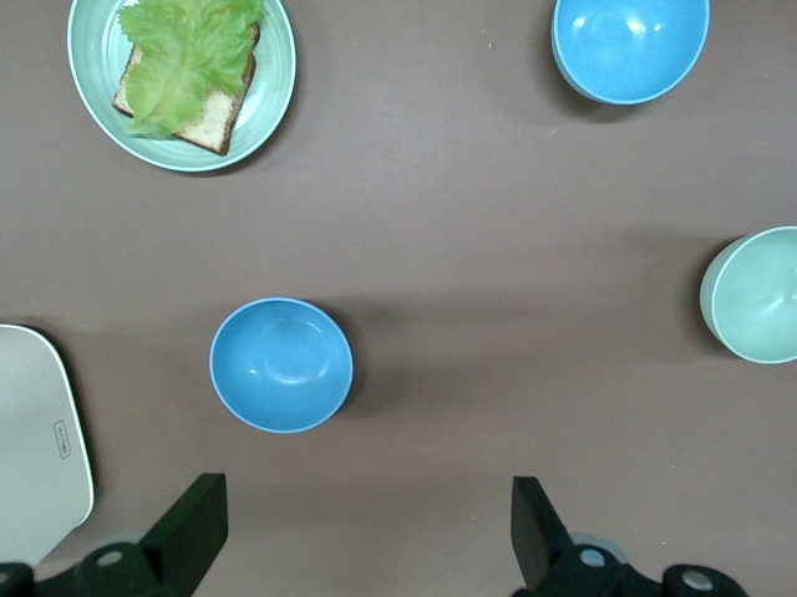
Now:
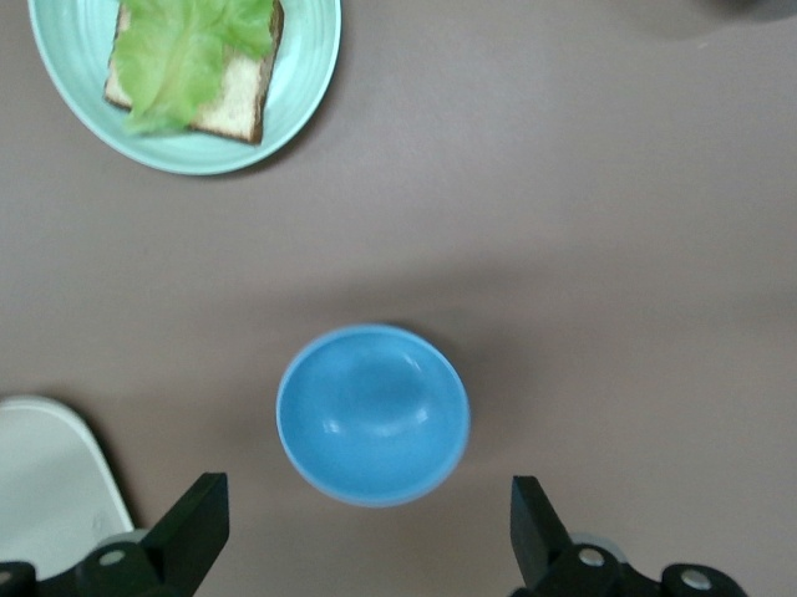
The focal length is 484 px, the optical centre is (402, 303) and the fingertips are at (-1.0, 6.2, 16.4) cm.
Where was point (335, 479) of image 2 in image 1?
[249, 409]
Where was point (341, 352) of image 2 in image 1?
[266, 316]
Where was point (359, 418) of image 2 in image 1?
[274, 368]
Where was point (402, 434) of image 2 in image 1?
[304, 384]
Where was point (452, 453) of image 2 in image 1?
[339, 402]
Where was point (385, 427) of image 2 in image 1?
[292, 377]
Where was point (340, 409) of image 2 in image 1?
[260, 360]
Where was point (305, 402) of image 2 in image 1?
[234, 350]
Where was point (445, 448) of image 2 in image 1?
[334, 398]
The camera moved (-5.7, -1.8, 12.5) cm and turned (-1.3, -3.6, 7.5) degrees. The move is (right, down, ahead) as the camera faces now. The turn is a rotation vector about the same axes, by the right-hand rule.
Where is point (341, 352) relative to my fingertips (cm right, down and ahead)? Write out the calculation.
In image 1: (266, 316)
Lens distortion: small
With the camera's turn undone = (266, 316) rotated by (1.3, 3.6, -7.5) degrees = (300, 320)
Parallax in x = 300 - 341 = -41 px
Pixels from centre = 300 - 402 = -102 px
Depth = (focal length × move right - pixels from centre × move ahead) / parallax = (484 × (-5.7) - (-102) × 12.5) / (-41) = (-2758.8 - (-1275)) / (-41) = -1483.8 / (-41) = 36.2 cm
Right of the camera = (x - centre x) × depth / focal length = (341 - 402) × 36.2 / 484 = -4.6 cm
Down from the camera = (y - centre y) × depth / focal length = (352 - 303) × 36.2 / 484 = 3.7 cm
From the fingertips = (right, down, depth) - fingertips = (-4.6, 3.7, 36.2) - (-1.0, 6.2, 16.4) = (-3.6, -2.5, 19.8) cm
Between the fingers? no
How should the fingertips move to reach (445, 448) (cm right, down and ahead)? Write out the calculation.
In image 1: (334, 398)
Lens distortion: small
With the camera's turn undone = (334, 398) rotated by (1.3, 3.6, -7.5) degrees = (377, 392)
Parallax in x = 377 - 445 = -68 px
Pixels from centre = 377 - 402 = -25 px
Depth = (focal length × move right - pixels from centre × move ahead) / parallax = (484 × (-5.7) - (-25) × 12.5) / (-68) = (-2758.8 - (-312.5)) / (-68) = -2446.3 / (-68) = 36.0 cm
Right of the camera = (x - centre x) × depth / focal length = (445 - 402) × 36.0 / 484 = 3.2 cm
Down from the camera = (y - centre y) × depth / focal length = (448 - 303) × 36.0 / 484 = 10.8 cm
From the fingertips = (right, down, depth) - fingertips = (3.2, 10.8, 36.0) - (-1.0, 6.2, 16.4) = (4.2, 4.6, 19.6) cm
Between the fingers? no
